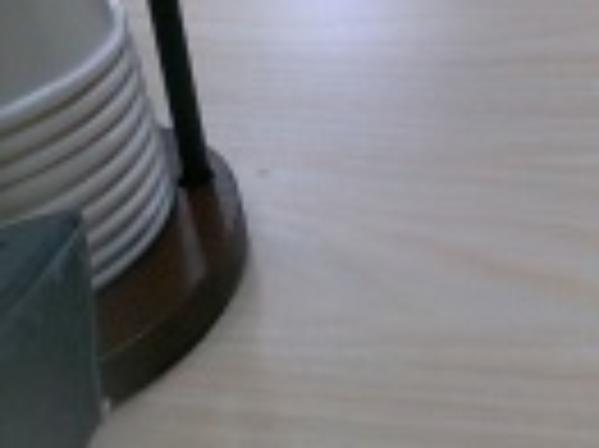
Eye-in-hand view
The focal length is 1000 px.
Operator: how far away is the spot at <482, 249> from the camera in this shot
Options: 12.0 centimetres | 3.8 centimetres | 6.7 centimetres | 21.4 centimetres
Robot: 21.4 centimetres
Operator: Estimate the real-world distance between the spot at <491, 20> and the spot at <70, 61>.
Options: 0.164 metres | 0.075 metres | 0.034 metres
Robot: 0.164 metres
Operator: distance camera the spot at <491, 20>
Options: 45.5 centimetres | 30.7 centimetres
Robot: 30.7 centimetres
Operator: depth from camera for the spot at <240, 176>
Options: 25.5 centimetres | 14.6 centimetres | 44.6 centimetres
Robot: 25.5 centimetres
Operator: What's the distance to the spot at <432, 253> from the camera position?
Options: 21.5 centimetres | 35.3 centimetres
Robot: 21.5 centimetres
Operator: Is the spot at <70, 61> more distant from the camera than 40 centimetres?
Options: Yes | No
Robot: No
